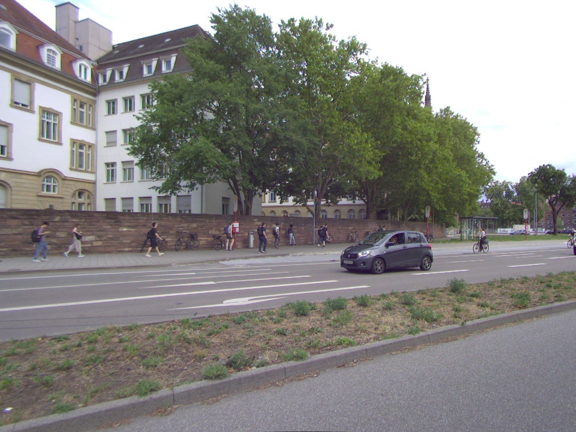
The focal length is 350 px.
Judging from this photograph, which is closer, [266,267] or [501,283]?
[501,283]

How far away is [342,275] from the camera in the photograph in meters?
10.7

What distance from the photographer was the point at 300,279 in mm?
9812

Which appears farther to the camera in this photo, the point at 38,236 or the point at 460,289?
the point at 38,236

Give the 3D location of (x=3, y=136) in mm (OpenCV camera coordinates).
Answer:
(-23465, -6310, 30765)

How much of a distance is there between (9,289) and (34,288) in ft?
1.74

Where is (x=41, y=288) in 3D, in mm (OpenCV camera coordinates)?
(-5963, 1685, 8968)

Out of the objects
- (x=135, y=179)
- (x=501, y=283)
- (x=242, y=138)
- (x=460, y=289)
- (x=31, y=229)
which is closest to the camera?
(x=460, y=289)

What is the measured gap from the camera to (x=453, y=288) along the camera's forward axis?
716cm

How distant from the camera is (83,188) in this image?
36972 millimetres

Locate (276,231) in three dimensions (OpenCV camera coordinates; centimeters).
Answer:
(-81, 103, 2504)

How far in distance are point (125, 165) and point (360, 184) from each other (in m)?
25.3

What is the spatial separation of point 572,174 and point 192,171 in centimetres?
5699

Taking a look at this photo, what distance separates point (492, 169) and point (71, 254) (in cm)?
5546

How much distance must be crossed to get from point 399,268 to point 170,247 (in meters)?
14.8

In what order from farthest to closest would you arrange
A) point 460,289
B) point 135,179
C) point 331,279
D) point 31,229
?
point 135,179, point 31,229, point 331,279, point 460,289

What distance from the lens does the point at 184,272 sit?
12.0 meters

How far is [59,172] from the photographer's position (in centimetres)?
3438

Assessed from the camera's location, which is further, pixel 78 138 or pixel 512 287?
pixel 78 138

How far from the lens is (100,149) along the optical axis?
3736 centimetres

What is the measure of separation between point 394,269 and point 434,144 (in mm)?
20879

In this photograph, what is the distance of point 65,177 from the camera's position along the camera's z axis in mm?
35099

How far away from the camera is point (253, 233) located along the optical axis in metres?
26.1
